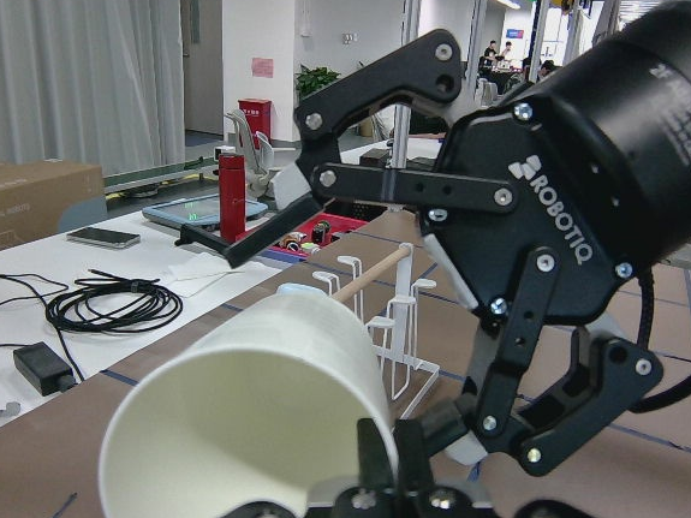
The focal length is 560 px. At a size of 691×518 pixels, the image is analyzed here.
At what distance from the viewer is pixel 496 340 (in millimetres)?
185

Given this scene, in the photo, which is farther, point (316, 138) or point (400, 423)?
point (316, 138)

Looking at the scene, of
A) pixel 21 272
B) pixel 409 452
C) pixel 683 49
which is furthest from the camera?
pixel 21 272

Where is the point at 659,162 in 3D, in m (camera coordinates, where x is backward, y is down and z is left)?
(-0.159, -0.028, -0.090)

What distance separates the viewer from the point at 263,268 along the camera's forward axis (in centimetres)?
128.1

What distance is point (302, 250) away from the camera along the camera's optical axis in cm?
131.7

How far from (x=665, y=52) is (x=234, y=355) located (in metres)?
0.174

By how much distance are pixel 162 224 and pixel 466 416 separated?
1415 mm

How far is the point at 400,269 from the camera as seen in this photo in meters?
0.721

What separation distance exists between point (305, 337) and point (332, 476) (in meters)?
0.062

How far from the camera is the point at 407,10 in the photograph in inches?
52.14

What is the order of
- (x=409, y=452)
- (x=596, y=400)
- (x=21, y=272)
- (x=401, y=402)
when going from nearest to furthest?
(x=409, y=452) → (x=596, y=400) → (x=401, y=402) → (x=21, y=272)

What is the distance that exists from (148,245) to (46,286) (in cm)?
28.0

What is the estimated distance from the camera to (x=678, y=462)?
2.075ft

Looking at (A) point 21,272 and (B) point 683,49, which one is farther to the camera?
(A) point 21,272

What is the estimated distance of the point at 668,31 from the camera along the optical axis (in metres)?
0.170

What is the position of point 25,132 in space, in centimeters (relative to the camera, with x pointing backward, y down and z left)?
(-356.8, -80.5, 203.6)

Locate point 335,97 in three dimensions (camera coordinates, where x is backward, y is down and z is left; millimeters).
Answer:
(-179, -52, 3)

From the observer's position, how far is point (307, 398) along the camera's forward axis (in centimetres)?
21.3

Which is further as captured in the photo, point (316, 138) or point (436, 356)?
point (436, 356)

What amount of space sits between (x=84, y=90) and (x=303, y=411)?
422.7 cm

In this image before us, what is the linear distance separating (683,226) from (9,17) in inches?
159.48

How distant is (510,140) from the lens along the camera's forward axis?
182mm
